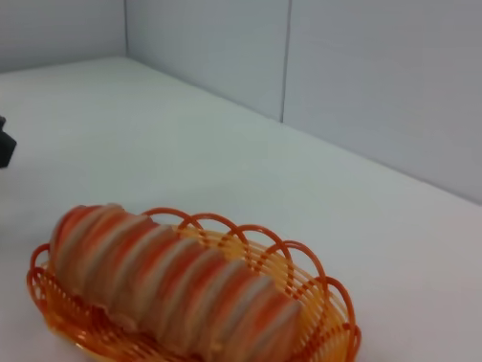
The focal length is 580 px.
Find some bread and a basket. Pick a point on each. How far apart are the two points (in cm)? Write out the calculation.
Bread: at (170, 287), depth ≈ 30.8 cm
Basket: at (329, 333), depth ≈ 30.2 cm
Offset in the image plane ≈ 8.5 cm
Depth offset = 30.8 − 30.2 = 0.6 cm
Distance = √(offset in the image plane² + depth offset²) = √(8.5² + 0.6²) = 8.5 cm
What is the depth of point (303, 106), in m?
0.642
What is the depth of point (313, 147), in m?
0.604
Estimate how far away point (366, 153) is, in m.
0.580
